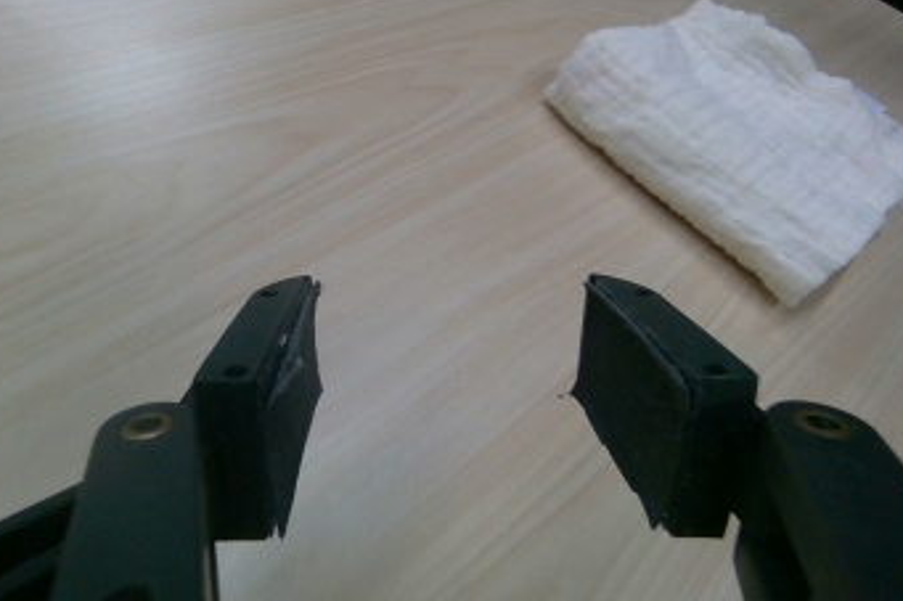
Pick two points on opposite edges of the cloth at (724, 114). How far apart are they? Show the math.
True span ~ 14.7 cm
Opposite edges: (619, 27), (872, 237)
Span in the image = sqrt((872 - 619)**2 + (237 - 27)**2) = 329 px
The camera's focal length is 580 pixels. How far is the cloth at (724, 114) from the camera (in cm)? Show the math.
Depth = focal length * true span / span in the image = 580 * 14.7 / 329 = 25.9 cm
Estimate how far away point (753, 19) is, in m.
0.302
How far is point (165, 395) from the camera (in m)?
0.165
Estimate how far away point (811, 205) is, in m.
0.249
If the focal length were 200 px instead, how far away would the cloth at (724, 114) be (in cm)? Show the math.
Depth = focal length * true span / span in the image = 200 * 14.7 / 329 = 8.9 cm
